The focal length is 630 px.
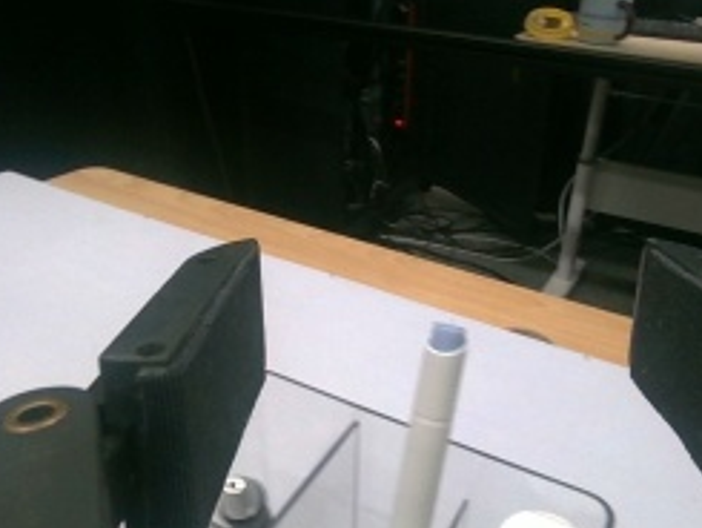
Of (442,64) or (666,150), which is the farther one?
(442,64)

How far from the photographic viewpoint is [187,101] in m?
1.512

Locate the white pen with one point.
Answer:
(425, 451)

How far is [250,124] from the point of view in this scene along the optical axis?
62.01 inches

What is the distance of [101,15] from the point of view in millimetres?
1374

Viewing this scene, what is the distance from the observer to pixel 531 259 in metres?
1.999

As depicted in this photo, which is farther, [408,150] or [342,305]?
[408,150]

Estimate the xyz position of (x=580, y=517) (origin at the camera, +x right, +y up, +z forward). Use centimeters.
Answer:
(6.8, -7.5, 18.2)

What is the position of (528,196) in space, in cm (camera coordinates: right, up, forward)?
(55.1, 20.8, 189.1)

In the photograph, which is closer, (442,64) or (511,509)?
(511,509)

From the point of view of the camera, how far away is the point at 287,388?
0.219m

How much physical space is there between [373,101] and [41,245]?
1654 mm

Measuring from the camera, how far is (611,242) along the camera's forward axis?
2.187 m

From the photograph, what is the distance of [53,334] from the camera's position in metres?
0.416

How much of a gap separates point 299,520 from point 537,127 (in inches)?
69.24

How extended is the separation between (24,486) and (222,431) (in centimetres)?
2.8

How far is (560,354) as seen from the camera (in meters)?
0.411

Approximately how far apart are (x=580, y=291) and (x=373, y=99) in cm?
90.9
